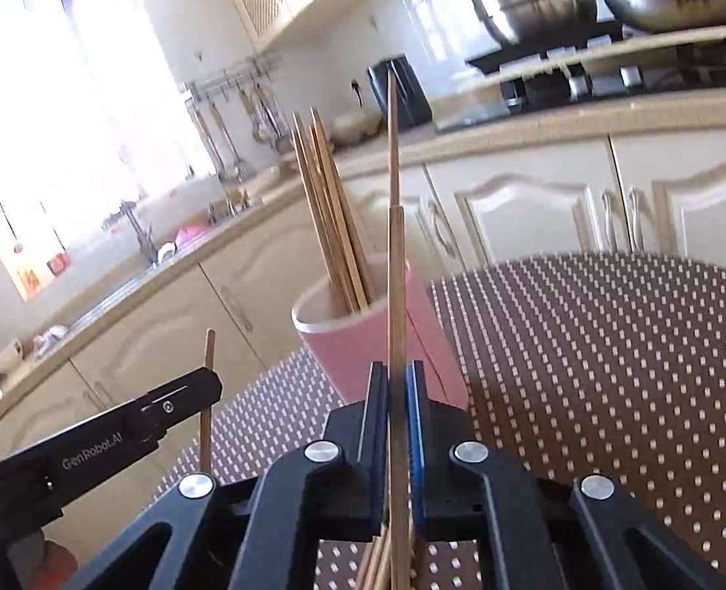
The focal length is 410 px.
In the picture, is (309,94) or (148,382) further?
(309,94)

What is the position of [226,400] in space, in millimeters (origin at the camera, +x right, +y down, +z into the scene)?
(-375, 288, 1039)

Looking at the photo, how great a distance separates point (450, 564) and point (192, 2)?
192.8cm

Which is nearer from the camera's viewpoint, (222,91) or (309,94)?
(222,91)

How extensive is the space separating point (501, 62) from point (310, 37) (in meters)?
1.212

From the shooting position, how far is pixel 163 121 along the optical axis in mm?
1422

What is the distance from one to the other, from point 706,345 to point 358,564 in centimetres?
26.0

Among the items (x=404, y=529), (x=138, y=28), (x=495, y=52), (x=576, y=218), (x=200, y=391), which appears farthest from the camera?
(x=138, y=28)

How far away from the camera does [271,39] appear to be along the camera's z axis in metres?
1.348

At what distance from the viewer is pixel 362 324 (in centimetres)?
21.4

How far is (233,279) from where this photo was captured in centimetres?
102.5

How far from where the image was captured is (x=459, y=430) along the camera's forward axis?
0.089 meters

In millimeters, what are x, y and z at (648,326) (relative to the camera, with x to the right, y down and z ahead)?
(203, 26, 239)

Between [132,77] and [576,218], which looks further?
[132,77]

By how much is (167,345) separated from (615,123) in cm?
104.7

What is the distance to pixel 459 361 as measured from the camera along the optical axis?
317mm

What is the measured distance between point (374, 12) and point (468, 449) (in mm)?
1665

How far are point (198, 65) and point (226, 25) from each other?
0.742 ft

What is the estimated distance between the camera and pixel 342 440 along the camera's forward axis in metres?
0.091

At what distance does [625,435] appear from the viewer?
18.5 centimetres

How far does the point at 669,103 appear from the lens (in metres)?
0.363

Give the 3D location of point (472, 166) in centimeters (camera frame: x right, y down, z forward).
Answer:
(20.3, -23.8, 70.9)

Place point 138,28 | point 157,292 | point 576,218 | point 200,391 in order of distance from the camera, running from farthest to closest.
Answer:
point 138,28 > point 157,292 > point 576,218 > point 200,391
